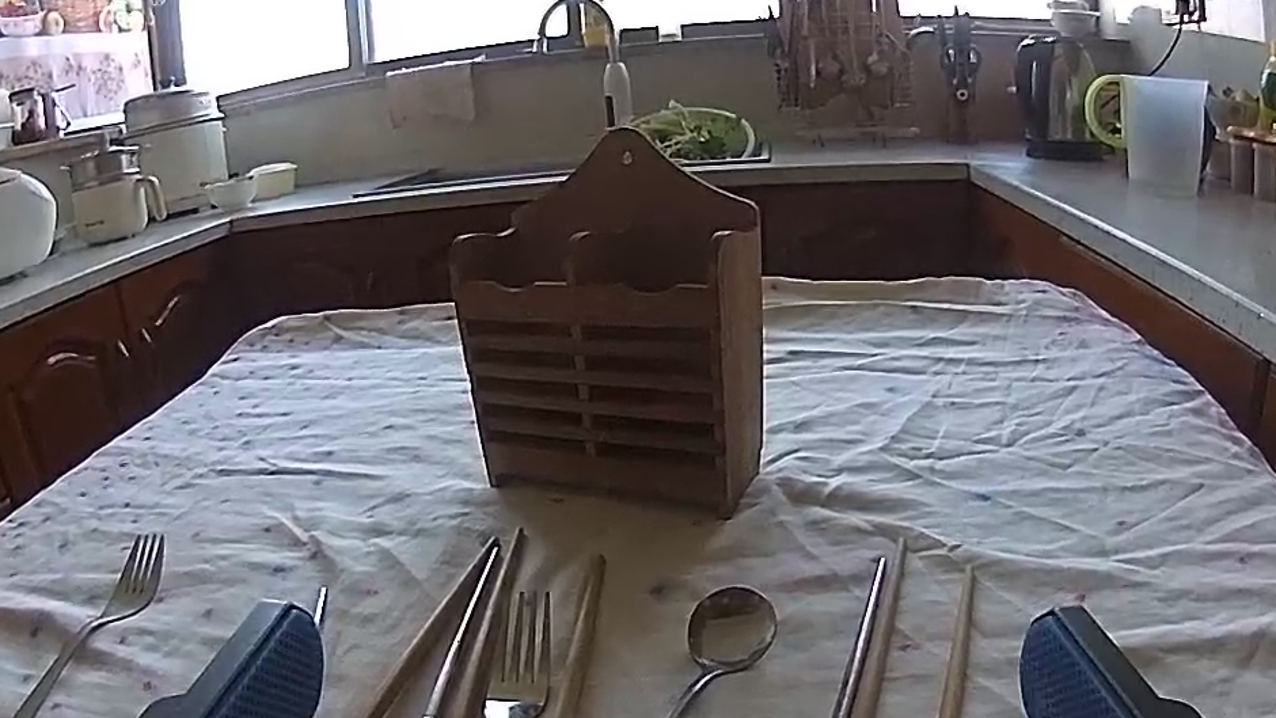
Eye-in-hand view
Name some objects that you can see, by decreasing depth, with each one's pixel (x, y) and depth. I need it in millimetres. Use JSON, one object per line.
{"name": "white rice cooker", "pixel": [178, 135], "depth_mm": 1680}
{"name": "black electric kettle", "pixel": [1054, 73], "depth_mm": 1319}
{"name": "clear plastic pitcher", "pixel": [1159, 129], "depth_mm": 964}
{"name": "brown wooden utensil holder", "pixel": [612, 334], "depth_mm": 401}

